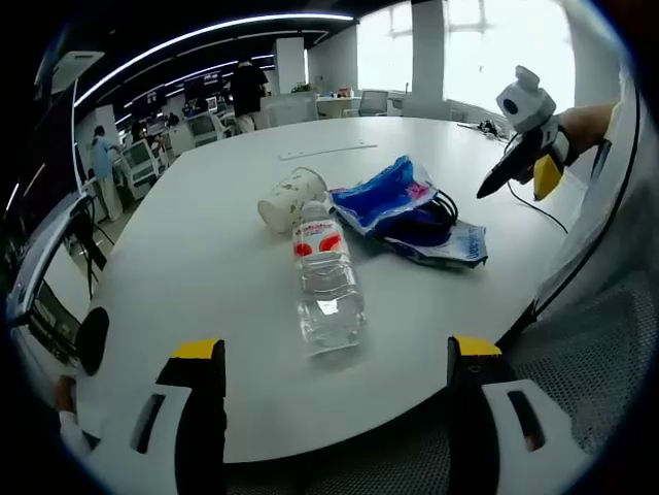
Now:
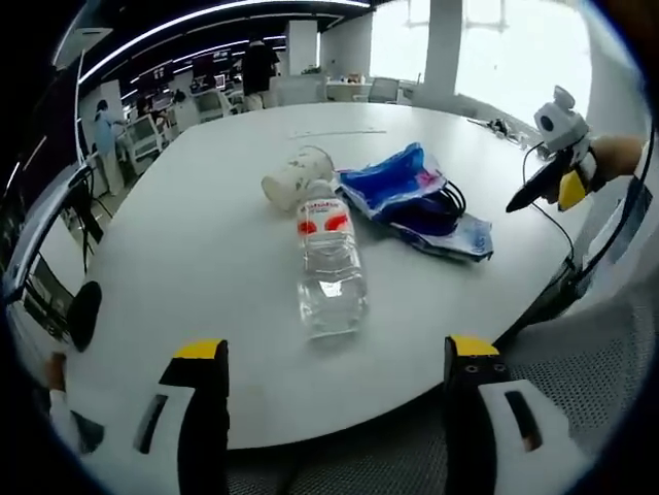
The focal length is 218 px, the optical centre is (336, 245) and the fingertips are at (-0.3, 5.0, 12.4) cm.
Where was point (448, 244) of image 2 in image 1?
[442, 254]
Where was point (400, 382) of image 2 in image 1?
[402, 389]
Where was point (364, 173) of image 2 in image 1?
[355, 191]
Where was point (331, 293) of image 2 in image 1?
[328, 311]
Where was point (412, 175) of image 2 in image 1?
[403, 189]
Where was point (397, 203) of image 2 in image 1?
[390, 218]
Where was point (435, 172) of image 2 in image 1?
[425, 184]
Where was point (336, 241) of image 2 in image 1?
[331, 261]
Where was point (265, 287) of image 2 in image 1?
[265, 307]
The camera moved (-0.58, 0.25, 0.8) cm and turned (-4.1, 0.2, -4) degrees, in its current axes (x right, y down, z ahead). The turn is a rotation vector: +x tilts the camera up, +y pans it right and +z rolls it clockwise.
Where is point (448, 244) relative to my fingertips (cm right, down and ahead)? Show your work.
Same point in image 1: (442, 254)
Lens distortion: small
With the camera's turn undone = (442, 254) rotated by (4.1, -0.2, 4) degrees = (441, 246)
Parallax in x = 441 − 448 = -7 px, too small to triangulate
Depth ≈ 22.7 cm
Right of the camera ≈ 12.8 cm
Down from the camera ≈ 0.0 cm
Offset = (right, down, depth) − fingertips = (12.8, 0.0, 22.7) − (-0.3, 5.0, 12.4) = (13.1, -5.0, 10.3) cm
Between the fingers? no
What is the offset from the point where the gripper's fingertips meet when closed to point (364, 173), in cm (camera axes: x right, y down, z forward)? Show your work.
Same point in image 1: (355, 191)
Lens distortion: small
With the camera's turn undone = (355, 191) rotated by (4.1, -0.2, 4) degrees = (359, 176)
Parallax in x = 359 − 364 = -5 px, too small to triangulate
Depth ≈ 24.4 cm
Right of the camera ≈ 3.2 cm
Down from the camera ≈ -8.3 cm
Offset = (right, down, depth) − fingertips = (3.2, -8.3, 24.4) − (-0.3, 5.0, 12.4) = (3.5, -13.3, 12.0) cm
Between the fingers? no
